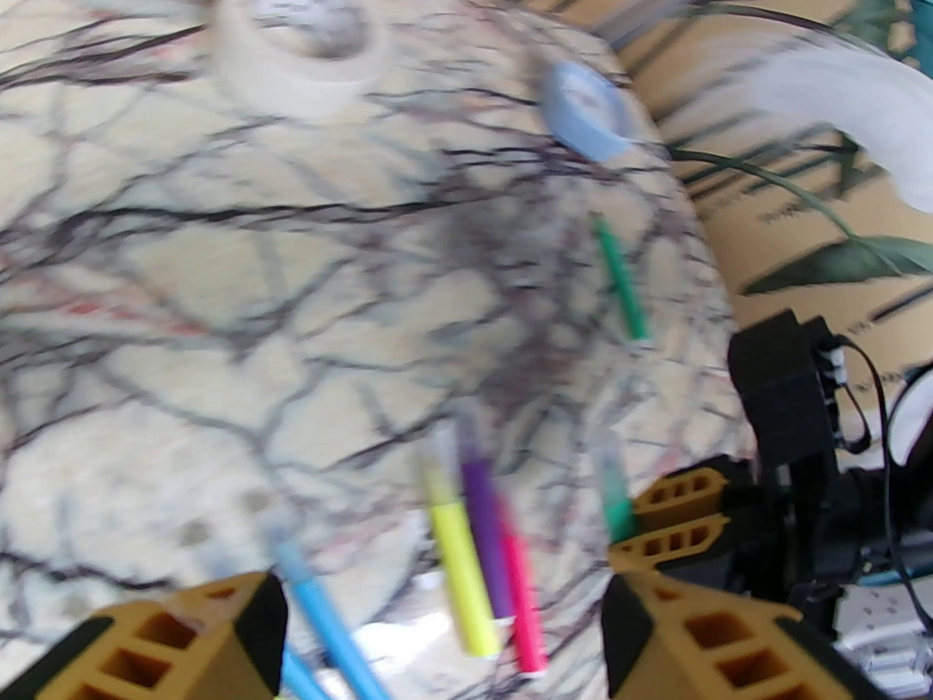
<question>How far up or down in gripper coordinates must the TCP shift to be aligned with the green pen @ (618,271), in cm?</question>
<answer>Shift 5.0 centimeters down.</answer>
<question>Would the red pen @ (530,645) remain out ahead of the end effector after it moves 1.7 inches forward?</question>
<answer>Yes.</answer>
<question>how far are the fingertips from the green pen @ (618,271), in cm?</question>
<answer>Estimated at 37.8 centimeters.</answer>
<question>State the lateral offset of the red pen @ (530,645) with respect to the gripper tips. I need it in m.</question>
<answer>My estimate is 0.059 meters to the right.</answer>
